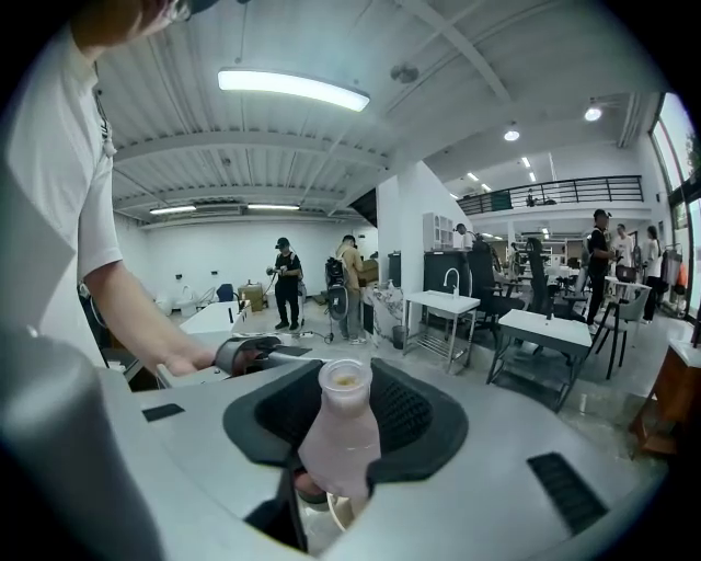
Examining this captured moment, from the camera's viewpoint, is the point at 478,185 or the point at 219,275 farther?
the point at 478,185

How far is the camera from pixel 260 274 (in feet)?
15.409

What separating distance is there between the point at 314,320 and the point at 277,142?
10.621 ft

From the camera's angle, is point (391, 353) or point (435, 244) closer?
point (391, 353)

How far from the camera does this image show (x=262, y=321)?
3.387 m

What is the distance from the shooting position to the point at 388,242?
3.057 m

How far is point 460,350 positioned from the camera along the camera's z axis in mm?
1648

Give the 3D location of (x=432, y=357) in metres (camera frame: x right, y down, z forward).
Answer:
(1.112, 1.039, 1.898)

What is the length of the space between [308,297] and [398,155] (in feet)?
15.535

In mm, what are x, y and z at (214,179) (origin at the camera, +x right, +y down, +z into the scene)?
(-2618, -1956, 2460)

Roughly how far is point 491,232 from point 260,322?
9.432m

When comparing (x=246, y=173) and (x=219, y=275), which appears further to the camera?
(x=219, y=275)

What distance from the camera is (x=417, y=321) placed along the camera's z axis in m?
2.332

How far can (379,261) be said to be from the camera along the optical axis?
3151 mm

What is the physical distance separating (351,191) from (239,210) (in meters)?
3.043

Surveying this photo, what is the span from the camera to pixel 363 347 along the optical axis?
7.609 ft

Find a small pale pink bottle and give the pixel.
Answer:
(341, 438)

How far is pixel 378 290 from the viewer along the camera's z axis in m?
2.244
